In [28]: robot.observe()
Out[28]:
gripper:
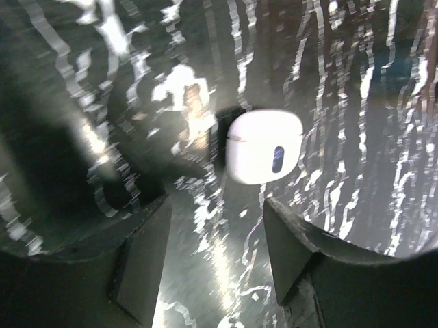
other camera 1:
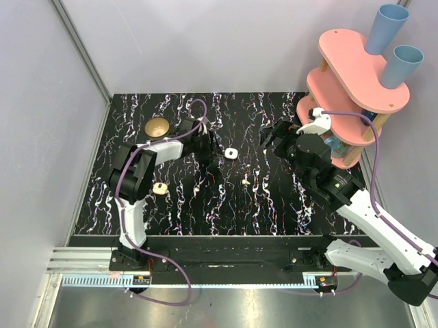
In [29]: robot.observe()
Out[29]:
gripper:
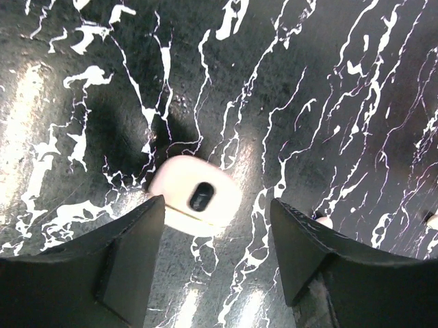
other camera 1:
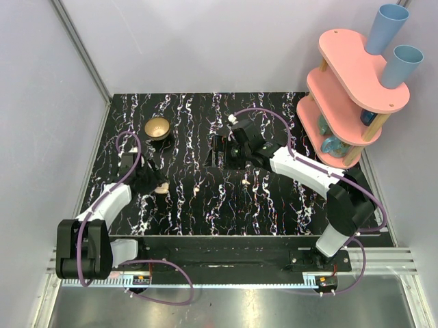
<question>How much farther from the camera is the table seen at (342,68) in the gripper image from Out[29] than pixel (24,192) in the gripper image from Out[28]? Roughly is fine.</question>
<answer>9 centimeters</answer>
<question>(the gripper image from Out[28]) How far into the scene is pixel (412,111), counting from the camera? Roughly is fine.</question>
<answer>32 centimeters</answer>
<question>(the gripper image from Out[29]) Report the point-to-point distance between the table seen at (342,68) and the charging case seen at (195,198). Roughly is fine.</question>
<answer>15 centimeters</answer>
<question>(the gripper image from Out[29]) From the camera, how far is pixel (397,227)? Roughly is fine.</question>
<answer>30 centimeters</answer>
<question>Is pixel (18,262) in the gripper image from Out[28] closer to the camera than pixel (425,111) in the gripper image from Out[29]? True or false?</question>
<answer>true</answer>
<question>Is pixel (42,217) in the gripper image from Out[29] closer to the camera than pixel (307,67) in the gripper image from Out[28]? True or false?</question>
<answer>true</answer>
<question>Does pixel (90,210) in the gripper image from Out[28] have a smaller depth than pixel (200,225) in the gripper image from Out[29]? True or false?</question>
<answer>true</answer>
